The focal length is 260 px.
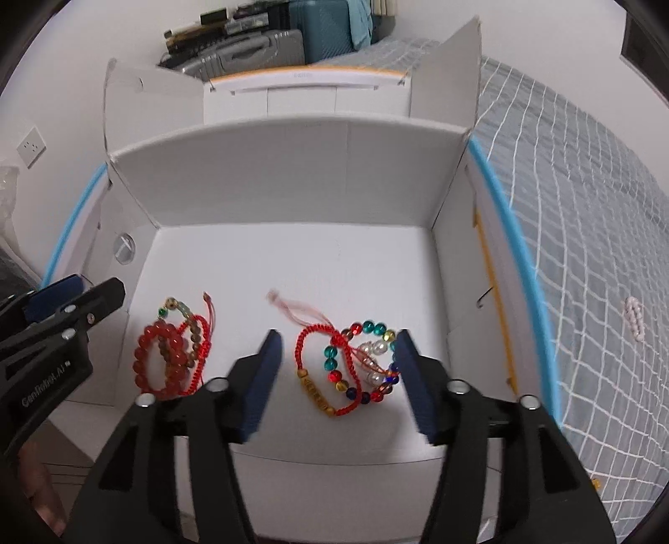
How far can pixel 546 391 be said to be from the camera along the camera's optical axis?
8.0 centimetres

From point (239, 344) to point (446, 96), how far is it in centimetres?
30.6

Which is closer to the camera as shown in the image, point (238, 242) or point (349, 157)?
point (349, 157)

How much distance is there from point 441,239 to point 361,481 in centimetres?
22.4

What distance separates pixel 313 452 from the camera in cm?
16.2

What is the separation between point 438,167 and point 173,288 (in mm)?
279

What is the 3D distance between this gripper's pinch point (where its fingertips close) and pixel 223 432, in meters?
0.081

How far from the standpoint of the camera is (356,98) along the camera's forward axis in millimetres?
338

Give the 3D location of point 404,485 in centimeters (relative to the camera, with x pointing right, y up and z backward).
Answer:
(4.8, -16.3, -14.5)

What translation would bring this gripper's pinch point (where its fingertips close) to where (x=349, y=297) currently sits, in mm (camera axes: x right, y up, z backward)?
(6, 15, -96)

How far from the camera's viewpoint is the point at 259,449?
16.2 centimetres

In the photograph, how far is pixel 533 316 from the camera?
0.099m

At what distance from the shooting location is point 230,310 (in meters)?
0.218

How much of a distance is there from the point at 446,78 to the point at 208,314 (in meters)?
0.332

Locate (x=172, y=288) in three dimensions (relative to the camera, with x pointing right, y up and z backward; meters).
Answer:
(-0.176, -0.016, -0.227)

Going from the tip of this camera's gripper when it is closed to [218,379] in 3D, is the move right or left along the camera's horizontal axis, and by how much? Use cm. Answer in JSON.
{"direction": "left", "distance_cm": 4.2}

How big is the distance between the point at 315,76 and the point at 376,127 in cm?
26.2

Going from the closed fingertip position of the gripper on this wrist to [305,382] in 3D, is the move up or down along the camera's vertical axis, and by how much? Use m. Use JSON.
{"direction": "down", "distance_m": 0.049}

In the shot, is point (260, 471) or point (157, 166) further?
point (157, 166)

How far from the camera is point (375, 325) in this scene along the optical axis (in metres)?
0.209

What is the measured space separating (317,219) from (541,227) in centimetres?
29.7

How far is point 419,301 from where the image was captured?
0.223 meters

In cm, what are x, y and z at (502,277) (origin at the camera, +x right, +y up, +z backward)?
(9.2, -0.3, -12.8)

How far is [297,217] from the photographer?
25.6cm

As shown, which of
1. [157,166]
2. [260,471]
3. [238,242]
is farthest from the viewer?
[238,242]

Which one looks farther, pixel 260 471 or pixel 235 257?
pixel 235 257

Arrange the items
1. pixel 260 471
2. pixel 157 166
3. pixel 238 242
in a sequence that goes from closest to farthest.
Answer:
pixel 260 471, pixel 157 166, pixel 238 242
